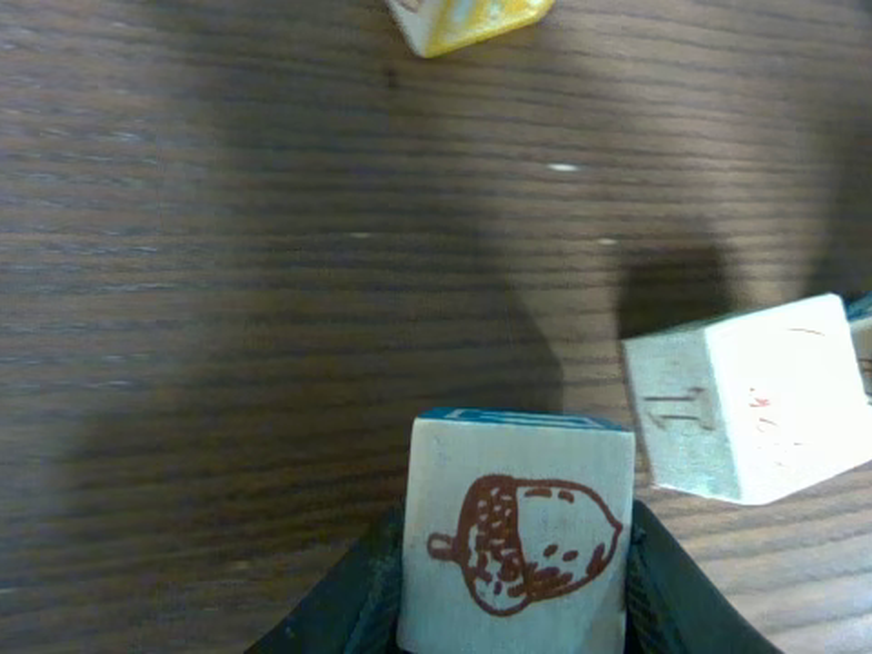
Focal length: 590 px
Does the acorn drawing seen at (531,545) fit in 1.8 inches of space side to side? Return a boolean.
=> true
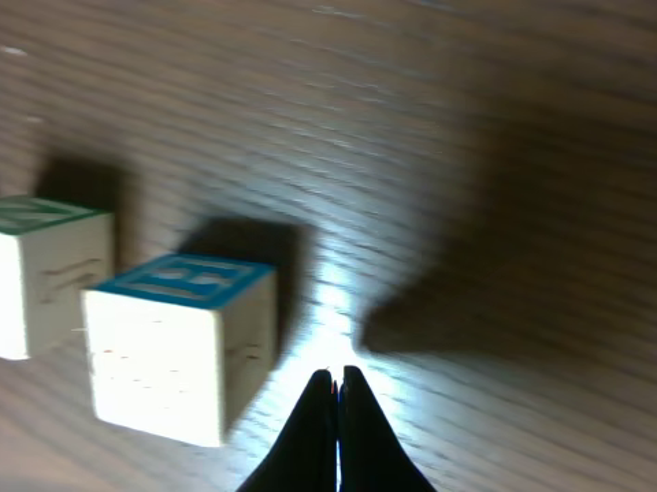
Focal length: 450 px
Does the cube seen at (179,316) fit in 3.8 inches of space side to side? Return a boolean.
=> true
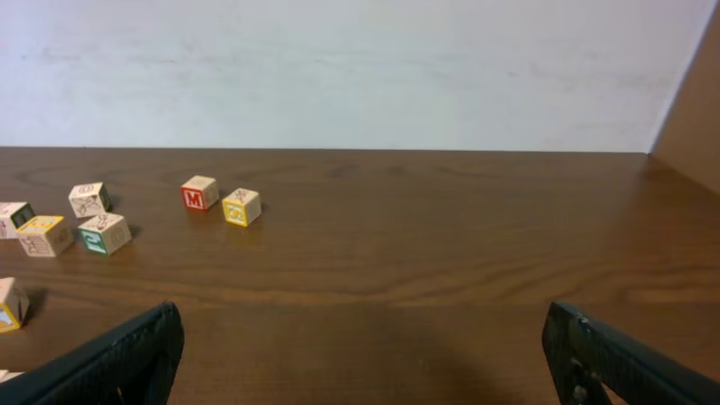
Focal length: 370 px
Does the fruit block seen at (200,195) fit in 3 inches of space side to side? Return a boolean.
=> true
